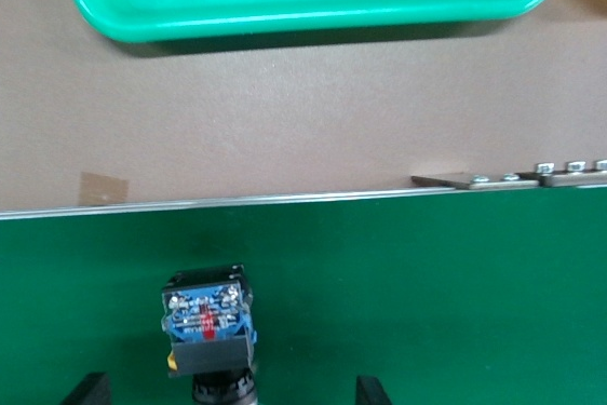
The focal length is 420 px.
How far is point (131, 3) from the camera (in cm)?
23.1
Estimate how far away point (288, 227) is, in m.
0.190
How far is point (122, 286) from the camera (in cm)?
19.5
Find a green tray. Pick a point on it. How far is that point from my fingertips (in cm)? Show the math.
Where the fingertips would meet: at (236, 386), depth ~ 16.4 cm
Green tray: at (127, 5), depth ~ 22.9 cm
Ahead = object depth - fingertip depth = 22.9 - 16.4 = 6.5 cm
Right of the fingertips ~ -6.4 cm
Down from the fingertips ~ -18.6 cm
Distance = sqrt(ahead**2 + right**2 + down**2) = sqrt(6.5**2 + (-6.4)**2 + (-18.6)**2) = 20.7 cm
